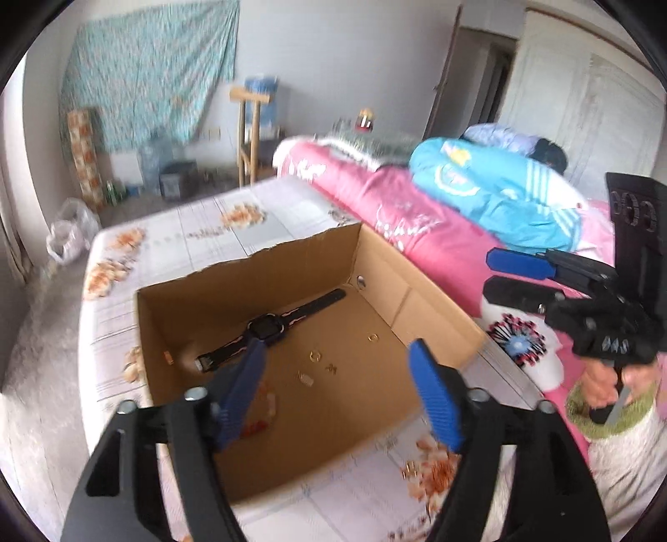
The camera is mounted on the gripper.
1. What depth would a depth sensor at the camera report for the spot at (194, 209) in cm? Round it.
53
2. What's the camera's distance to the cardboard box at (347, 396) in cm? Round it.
28
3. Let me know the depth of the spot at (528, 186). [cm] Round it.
57
